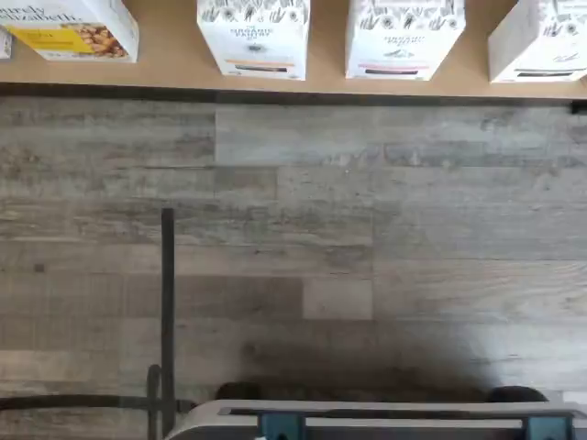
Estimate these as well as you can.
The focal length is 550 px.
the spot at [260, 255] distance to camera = 0.853 m
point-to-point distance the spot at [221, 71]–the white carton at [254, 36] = 0.144 m
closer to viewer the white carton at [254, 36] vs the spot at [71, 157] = the white carton at [254, 36]
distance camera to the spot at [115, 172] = 0.864 m
